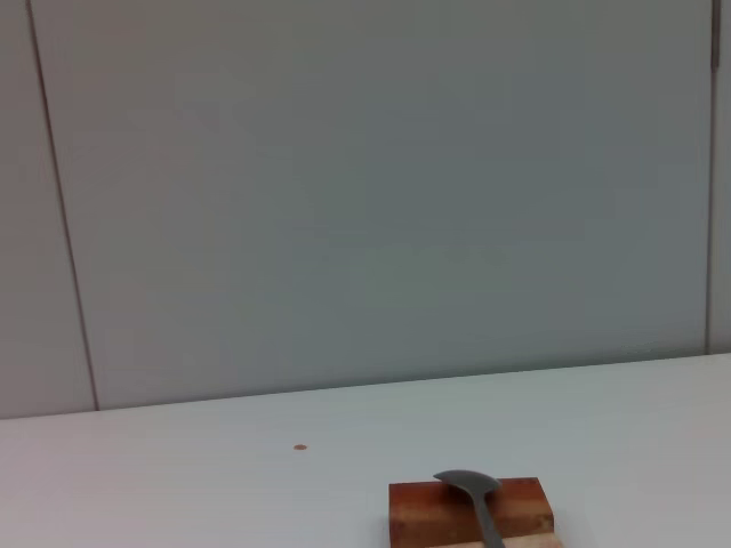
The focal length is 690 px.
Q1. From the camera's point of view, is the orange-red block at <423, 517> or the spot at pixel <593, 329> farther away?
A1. The spot at pixel <593, 329>

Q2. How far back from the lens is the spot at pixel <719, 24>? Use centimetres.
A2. About 41.3 cm

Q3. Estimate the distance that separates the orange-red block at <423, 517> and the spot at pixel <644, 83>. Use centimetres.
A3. About 29.9 cm

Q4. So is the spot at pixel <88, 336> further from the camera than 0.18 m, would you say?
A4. Yes

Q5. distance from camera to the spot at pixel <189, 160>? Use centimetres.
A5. About 41.8 cm

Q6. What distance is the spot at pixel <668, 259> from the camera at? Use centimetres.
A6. About 44.7 cm

